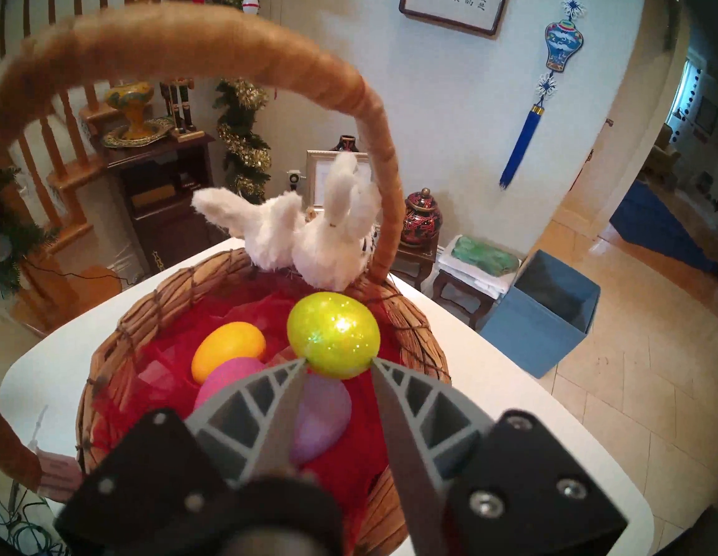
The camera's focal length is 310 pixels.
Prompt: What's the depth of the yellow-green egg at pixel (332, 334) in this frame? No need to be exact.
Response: 11 cm

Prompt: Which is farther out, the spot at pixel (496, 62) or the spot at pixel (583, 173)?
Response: the spot at pixel (583, 173)

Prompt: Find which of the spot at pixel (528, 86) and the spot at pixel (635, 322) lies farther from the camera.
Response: the spot at pixel (635, 322)

